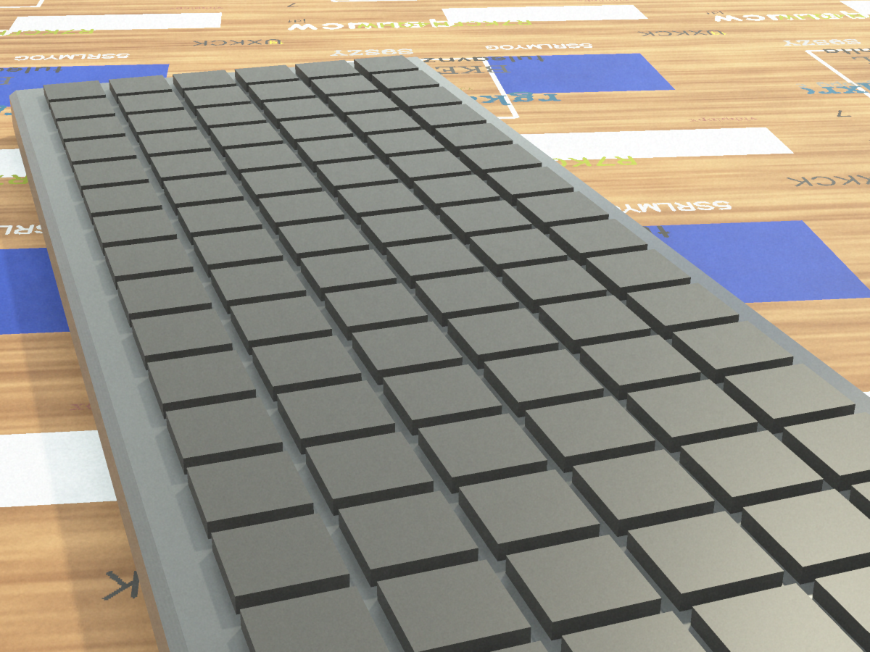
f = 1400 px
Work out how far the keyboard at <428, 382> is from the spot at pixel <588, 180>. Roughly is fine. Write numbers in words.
Sixteen centimetres.
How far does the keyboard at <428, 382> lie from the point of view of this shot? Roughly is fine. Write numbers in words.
Twenty-four centimetres.
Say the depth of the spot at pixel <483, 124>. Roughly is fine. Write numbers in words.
Thirty-eight centimetres.
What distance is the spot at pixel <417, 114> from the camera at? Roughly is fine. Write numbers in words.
Thirty-nine centimetres.
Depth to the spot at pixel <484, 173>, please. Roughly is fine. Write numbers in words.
Thirty-five centimetres.
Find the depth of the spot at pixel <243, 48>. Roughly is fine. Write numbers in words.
Fifty-two centimetres.
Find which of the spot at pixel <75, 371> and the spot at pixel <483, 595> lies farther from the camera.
The spot at pixel <75, 371>.
